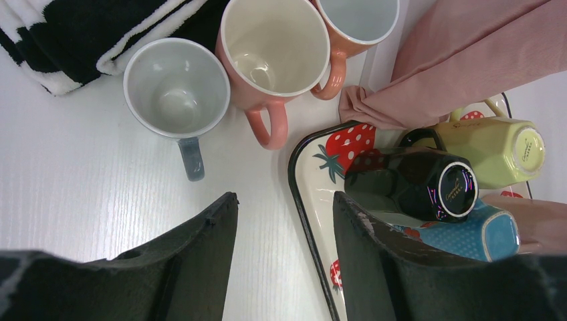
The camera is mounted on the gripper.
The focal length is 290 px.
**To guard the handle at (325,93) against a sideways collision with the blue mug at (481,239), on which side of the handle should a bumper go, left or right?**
Right

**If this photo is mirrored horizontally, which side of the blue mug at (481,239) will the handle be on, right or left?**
Right

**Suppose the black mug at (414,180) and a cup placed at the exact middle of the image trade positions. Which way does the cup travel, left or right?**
Right

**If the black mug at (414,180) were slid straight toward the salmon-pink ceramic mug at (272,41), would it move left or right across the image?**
Left

